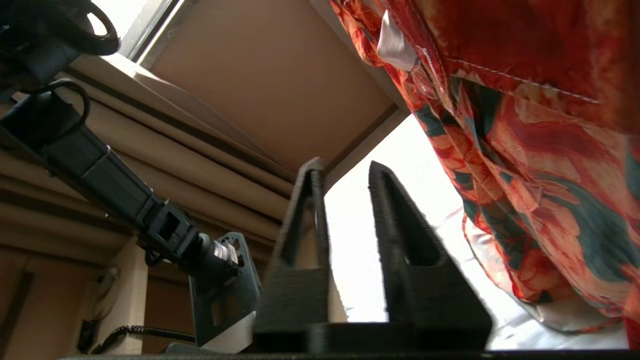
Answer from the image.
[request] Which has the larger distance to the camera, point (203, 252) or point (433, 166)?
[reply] Point (433, 166)
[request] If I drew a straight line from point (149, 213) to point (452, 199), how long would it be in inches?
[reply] Approximately 23.0 in
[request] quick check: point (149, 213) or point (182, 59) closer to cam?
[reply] Point (149, 213)
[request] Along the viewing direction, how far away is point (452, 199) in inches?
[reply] Approximately 26.9 in
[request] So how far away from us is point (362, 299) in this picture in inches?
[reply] Approximately 28.6 in
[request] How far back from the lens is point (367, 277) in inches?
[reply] Approximately 29.1 in
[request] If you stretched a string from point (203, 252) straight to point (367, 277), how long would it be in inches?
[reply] Approximately 14.4 in
